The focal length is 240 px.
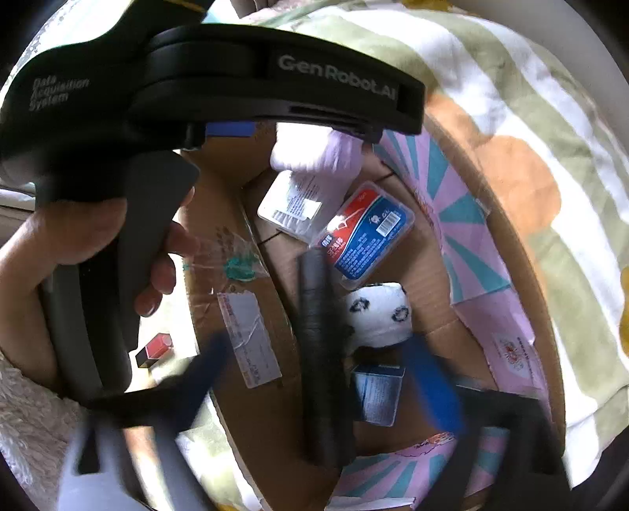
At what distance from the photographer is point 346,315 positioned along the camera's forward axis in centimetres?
16.3

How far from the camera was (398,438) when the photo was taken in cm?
15.4

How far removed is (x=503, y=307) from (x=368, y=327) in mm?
89

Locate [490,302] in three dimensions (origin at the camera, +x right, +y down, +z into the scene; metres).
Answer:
(0.090, 0.017, 0.099)

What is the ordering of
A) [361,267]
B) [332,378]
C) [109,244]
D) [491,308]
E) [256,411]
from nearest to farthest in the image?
[109,244]
[491,308]
[256,411]
[332,378]
[361,267]

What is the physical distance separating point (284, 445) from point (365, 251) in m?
0.15

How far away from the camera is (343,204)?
0.637ft

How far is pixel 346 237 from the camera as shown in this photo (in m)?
0.18

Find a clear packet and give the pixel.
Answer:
(293, 204)

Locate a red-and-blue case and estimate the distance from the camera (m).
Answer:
(372, 232), 0.176 m

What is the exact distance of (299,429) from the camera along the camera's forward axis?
5.57 inches

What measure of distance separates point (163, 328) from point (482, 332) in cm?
34.7

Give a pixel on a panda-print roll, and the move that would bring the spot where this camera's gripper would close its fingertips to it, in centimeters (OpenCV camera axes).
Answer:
(379,315), offset (4.2, -0.6, 2.4)

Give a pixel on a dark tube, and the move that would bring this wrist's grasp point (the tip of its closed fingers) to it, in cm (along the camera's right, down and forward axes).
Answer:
[320, 354], offset (0.3, 2.2, 2.9)

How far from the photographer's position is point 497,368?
0.12 meters

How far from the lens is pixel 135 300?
2.97 inches

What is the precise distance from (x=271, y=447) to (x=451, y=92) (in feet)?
1.19

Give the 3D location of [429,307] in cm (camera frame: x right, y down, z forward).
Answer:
(8.9, 3.0, 17.1)

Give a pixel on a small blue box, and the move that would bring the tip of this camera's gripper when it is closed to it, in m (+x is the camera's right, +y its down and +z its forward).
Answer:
(379, 393), offset (0.042, 0.046, 0.010)

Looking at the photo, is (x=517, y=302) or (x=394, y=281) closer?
(x=517, y=302)

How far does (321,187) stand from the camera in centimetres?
18.7

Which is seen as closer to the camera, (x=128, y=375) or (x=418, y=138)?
(x=128, y=375)
